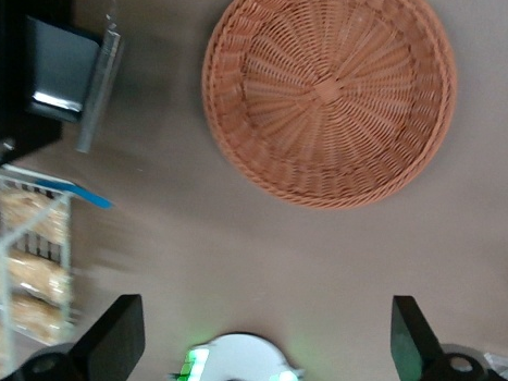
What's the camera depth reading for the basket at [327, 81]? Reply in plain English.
52.0 centimetres, roughly.

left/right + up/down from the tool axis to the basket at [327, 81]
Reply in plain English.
Move 4.6 centimetres to the right and 9.7 centimetres up to align with the basket at [327, 81].

